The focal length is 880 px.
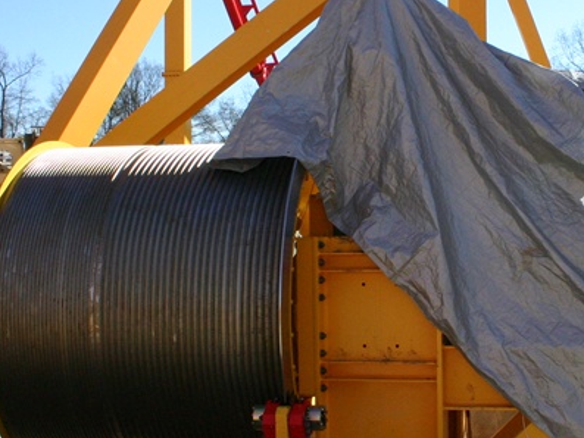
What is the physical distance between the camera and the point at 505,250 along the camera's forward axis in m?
4.44

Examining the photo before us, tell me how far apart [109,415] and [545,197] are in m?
2.60

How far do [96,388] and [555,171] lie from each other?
2687 mm

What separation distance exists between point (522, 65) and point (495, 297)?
1.26 m

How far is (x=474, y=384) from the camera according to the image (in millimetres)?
4598

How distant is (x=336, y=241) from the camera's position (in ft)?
15.6

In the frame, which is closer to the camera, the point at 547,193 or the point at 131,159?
the point at 547,193

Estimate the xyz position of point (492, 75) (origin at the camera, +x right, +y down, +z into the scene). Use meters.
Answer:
(1.06, -0.76, 4.64)

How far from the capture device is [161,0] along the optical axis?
23.7 feet

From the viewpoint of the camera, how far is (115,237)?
16.0ft

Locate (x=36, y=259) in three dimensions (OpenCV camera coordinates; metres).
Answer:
(-1.35, 0.22, 5.01)

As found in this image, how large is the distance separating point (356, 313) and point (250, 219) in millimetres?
754

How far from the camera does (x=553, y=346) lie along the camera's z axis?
4272 mm

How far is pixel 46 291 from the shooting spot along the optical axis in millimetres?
4935

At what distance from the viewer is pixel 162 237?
4785 mm

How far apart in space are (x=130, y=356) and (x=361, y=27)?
213cm

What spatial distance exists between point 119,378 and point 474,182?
6.97ft

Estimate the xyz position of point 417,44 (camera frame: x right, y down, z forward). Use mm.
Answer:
(672, -934, 4758)

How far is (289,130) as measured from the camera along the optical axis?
469 cm

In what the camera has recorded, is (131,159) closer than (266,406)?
No
